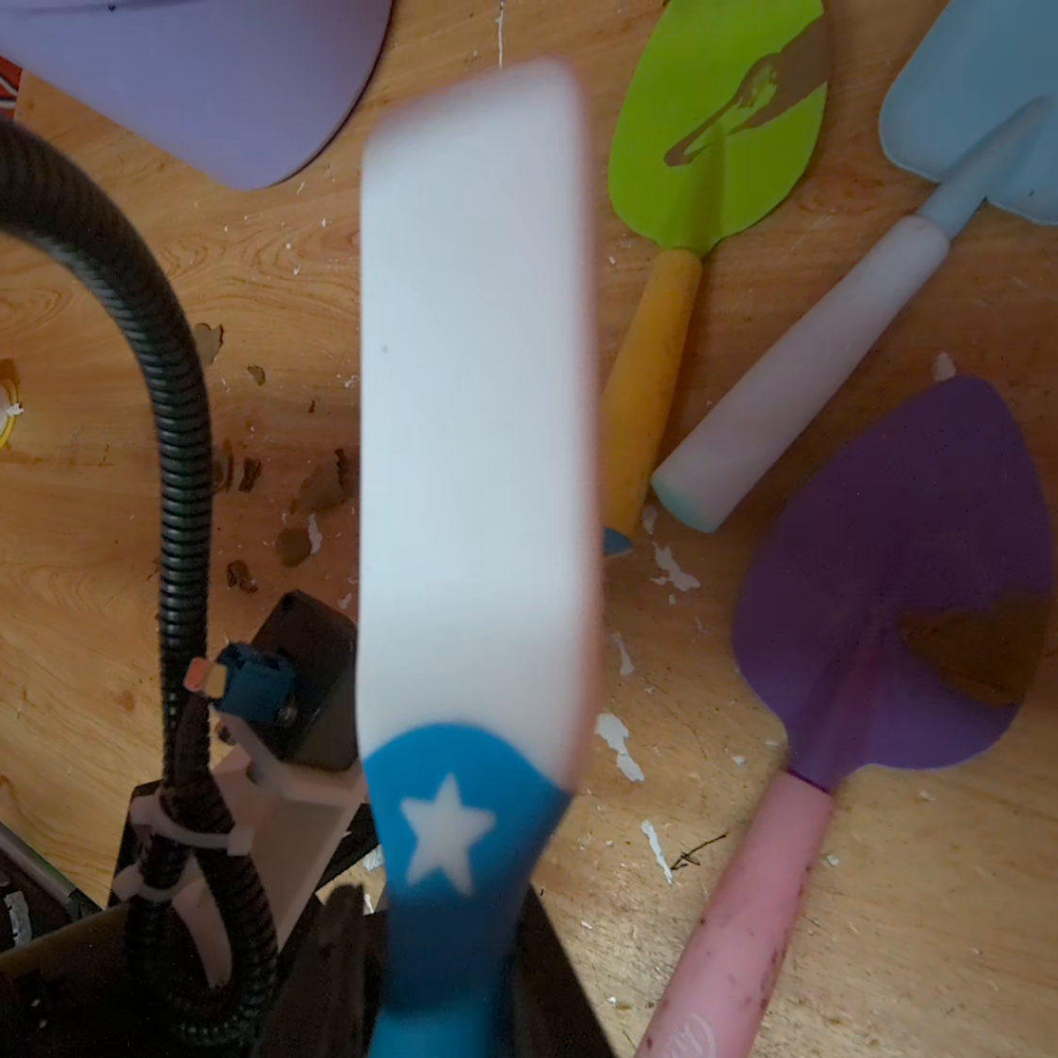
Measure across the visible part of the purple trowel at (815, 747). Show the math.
Real size ≈ 17.6 cm
Opposite edges: (665, 991), (1015, 425)
Size in the image = sqrt((1015 - 665)^2 + (991 - 425)^2) = 665 px
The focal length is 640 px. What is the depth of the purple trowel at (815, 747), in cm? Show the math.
Depth = focal length * real size / size in the image = 640 * 17.6 / 665 = 16.9 cm
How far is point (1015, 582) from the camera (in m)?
0.168
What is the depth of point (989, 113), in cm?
18.8
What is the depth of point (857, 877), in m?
0.187
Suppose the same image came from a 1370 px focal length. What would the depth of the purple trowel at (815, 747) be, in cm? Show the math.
Depth = focal length * real size / size in the image = 1370 * 17.6 / 665 = 36.3 cm
